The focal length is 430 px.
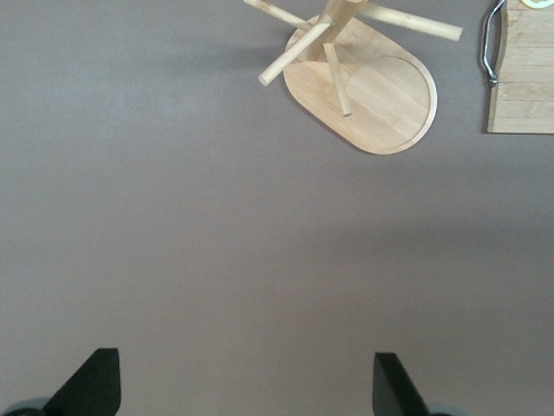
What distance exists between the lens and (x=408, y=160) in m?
0.598

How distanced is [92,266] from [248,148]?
28.3 cm

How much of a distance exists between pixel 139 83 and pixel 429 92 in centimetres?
38.5

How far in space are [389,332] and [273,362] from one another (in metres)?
0.182

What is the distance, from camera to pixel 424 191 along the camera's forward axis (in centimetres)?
60.7

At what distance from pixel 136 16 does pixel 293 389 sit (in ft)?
1.899

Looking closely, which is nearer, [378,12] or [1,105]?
[378,12]

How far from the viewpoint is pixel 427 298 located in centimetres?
63.8

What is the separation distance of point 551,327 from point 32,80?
82.5 cm

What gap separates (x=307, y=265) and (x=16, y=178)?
0.426 metres

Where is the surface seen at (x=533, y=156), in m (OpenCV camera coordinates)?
(0.357, -0.072, 0.600)

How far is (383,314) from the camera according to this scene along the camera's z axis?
25.24 inches

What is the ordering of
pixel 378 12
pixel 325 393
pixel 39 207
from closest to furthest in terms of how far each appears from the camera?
pixel 378 12, pixel 39 207, pixel 325 393

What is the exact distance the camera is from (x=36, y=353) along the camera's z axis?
64.4cm

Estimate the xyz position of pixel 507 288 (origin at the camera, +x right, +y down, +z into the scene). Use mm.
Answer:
(343, 120, 637)

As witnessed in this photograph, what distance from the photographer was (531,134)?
0.593 meters

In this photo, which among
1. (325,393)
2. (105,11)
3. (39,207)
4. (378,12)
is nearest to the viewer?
(378,12)

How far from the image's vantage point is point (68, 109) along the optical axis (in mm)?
577

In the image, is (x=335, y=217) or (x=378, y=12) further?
(x=335, y=217)

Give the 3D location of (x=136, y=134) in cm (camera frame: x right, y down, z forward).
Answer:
(-19.1, -10.0, 58.5)

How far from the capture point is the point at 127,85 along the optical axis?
0.572 m

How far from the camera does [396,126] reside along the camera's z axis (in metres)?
0.580

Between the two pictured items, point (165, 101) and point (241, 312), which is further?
point (241, 312)
